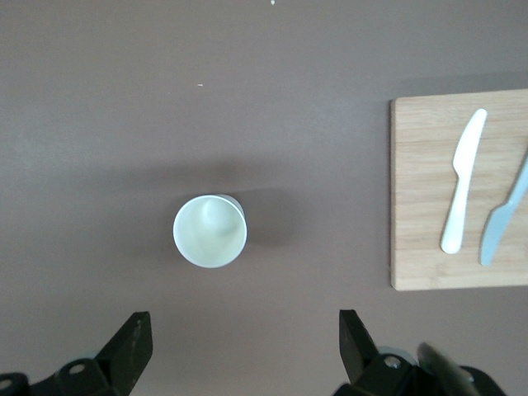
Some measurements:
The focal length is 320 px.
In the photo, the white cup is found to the left of the gripper.
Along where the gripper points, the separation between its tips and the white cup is 0.244 m.
